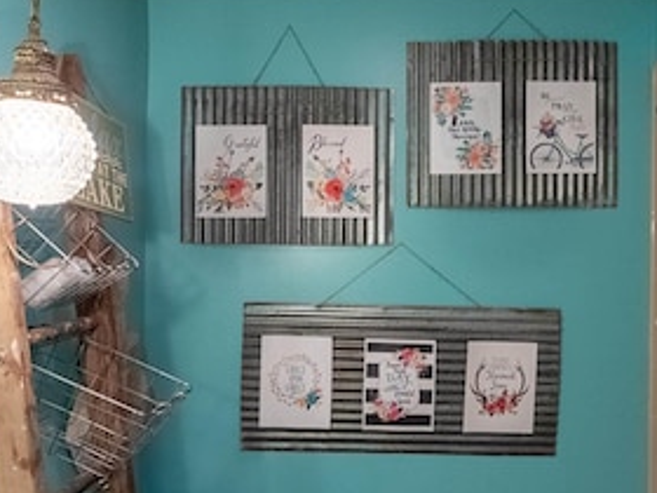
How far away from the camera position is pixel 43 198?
106cm

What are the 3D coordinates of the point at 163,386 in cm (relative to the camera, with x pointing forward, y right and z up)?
(216, -53, -46)

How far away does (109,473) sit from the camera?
1.50m

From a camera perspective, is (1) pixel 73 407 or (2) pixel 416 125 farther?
(2) pixel 416 125

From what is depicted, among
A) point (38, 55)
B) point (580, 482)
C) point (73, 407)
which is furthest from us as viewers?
point (580, 482)

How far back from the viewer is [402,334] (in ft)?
6.68

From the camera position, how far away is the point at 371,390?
2.05m

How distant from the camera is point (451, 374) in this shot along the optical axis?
2017 mm

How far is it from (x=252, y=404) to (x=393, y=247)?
69cm

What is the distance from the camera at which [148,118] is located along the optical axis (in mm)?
2182

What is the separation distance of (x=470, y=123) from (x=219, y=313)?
3.35 feet

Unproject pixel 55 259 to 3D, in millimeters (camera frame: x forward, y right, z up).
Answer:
(1488, -591, -30)

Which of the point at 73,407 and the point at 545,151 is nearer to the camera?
the point at 73,407

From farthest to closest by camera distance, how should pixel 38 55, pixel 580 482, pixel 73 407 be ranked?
1. pixel 580 482
2. pixel 73 407
3. pixel 38 55

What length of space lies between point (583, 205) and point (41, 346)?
158 centimetres

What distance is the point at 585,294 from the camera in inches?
78.6

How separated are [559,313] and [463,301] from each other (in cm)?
31

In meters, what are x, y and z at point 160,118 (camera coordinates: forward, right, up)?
(2.18, -0.53, 0.41)

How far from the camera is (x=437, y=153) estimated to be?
204 cm

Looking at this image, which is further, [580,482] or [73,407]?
[580,482]

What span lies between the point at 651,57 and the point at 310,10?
1111mm

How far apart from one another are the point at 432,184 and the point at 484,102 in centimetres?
31

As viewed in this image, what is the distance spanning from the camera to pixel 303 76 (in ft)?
6.93
